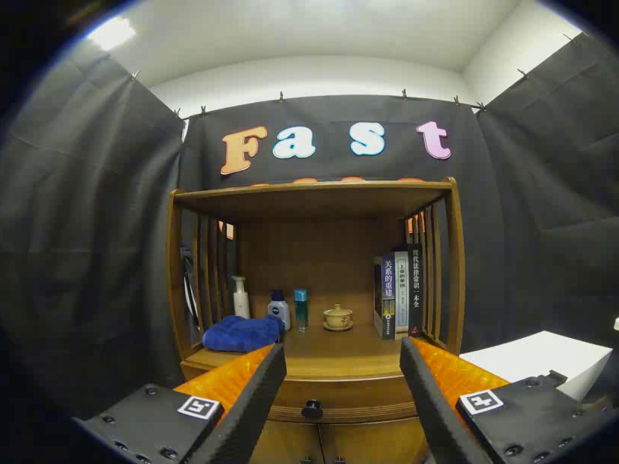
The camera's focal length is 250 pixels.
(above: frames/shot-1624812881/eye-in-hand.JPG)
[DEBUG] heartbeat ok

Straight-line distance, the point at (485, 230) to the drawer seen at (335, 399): 133.0 centimetres.
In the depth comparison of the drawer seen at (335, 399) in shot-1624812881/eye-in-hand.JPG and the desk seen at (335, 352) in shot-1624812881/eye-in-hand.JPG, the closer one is the drawer.
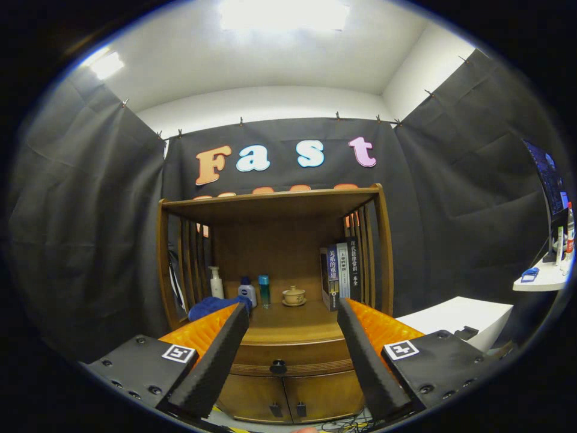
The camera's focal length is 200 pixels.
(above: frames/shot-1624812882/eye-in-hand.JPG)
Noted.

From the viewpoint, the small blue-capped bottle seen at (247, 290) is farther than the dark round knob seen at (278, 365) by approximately 35.0 centimetres.
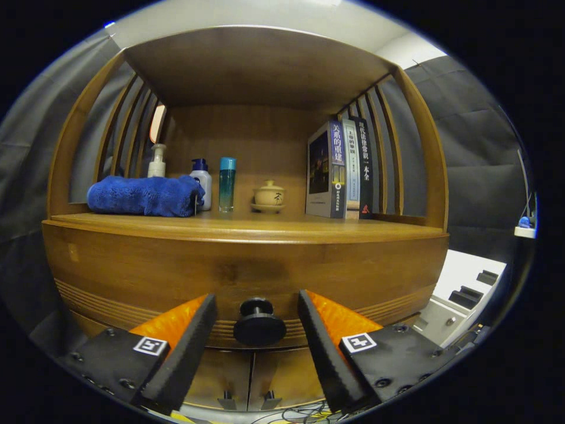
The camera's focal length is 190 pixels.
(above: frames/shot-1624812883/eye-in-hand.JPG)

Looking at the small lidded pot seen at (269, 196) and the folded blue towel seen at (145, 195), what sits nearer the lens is the folded blue towel.
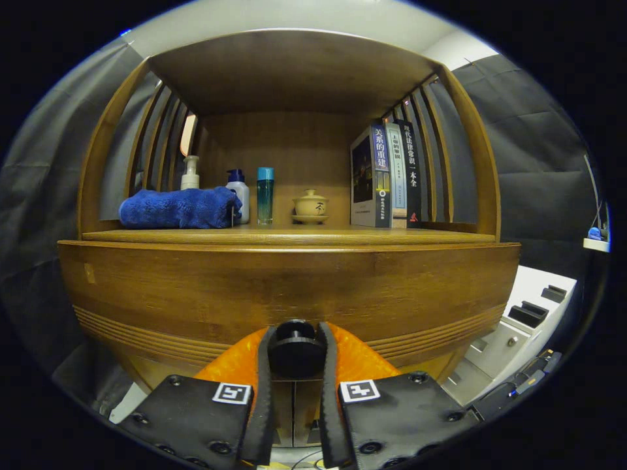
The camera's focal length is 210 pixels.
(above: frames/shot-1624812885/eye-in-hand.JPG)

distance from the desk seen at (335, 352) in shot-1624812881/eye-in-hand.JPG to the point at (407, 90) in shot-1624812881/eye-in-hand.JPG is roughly 212.6 centimetres
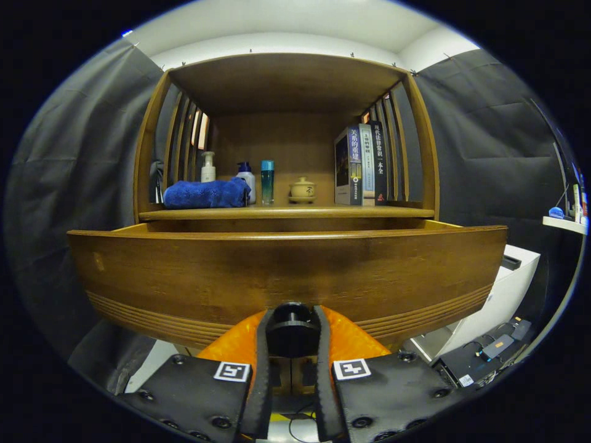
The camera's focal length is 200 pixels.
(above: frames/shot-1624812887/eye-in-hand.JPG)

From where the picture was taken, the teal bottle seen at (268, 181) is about 58.8 centimetres away.
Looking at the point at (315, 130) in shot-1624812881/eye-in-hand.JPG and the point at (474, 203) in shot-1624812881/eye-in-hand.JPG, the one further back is the point at (315, 130) in shot-1624812881/eye-in-hand.JPG.
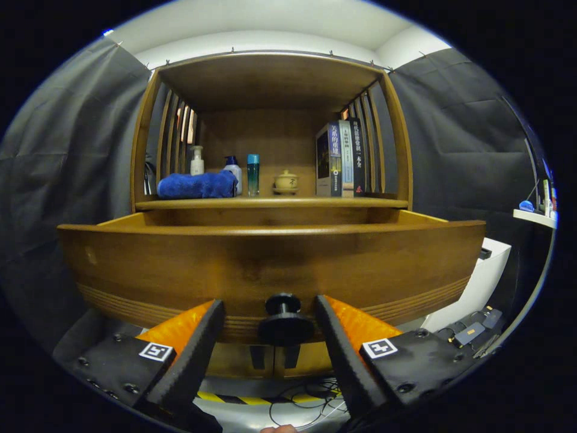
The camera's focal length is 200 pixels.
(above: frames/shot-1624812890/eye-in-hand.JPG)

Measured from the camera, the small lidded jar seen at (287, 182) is 61.1 centimetres away.
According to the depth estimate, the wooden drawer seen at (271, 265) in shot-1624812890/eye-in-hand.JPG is 14.9 centimetres from the camera.
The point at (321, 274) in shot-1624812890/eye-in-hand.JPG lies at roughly 15.5 centimetres from the camera.
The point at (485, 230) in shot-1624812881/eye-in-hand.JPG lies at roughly 117.7 centimetres from the camera.
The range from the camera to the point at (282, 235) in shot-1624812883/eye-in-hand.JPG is 17.1 centimetres.
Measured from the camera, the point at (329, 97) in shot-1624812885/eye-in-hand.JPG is 45.7 centimetres away.
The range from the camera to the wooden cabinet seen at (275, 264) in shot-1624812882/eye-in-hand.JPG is 77.8 centimetres.
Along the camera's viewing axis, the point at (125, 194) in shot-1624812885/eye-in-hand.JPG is 24.4 centimetres out.
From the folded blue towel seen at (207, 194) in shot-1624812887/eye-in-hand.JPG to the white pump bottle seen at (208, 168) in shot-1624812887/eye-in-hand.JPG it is 25.9 centimetres.
